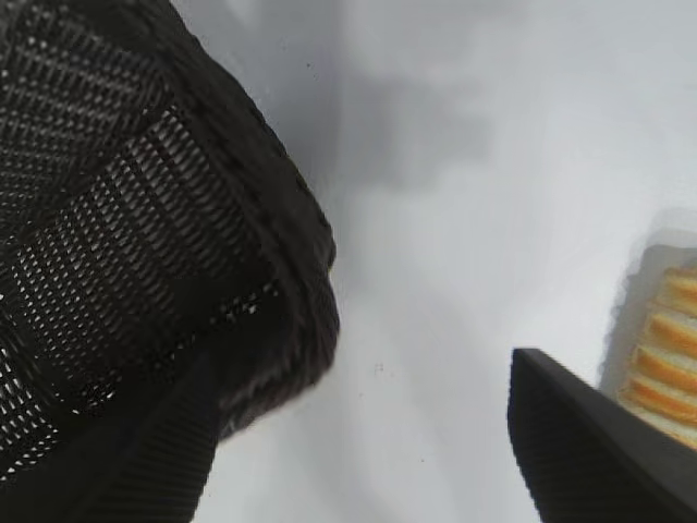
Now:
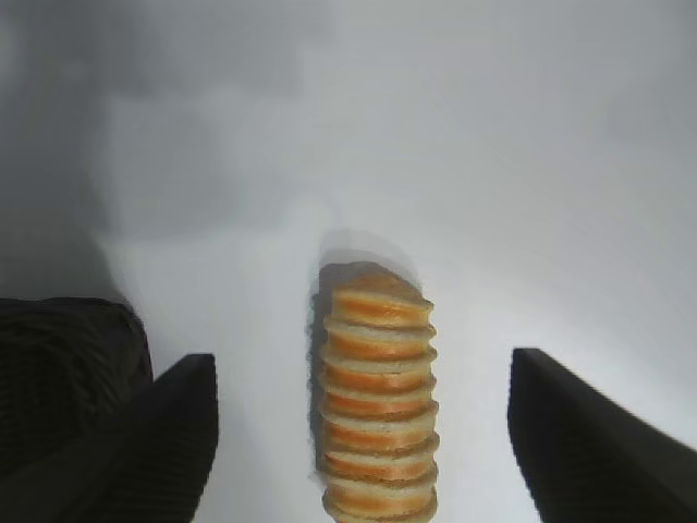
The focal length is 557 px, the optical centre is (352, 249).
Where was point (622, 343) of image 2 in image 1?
out of view
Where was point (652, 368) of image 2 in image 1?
out of view
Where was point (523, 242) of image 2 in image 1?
out of view
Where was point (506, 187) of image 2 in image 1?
out of view
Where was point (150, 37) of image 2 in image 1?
out of view
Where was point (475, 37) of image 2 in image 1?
out of view
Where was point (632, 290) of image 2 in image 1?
out of view
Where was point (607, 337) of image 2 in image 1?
out of view
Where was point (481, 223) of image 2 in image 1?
out of view
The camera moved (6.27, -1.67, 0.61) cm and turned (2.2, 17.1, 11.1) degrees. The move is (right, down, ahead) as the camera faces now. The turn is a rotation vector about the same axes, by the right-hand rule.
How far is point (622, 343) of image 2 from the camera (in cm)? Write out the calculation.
Same point in image 1: out of view, so can't triangulate
Depth by eye ≈ 26.9 cm
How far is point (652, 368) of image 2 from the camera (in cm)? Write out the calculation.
Same point in image 1: out of view, so can't triangulate
Depth by eye ≈ 27.0 cm
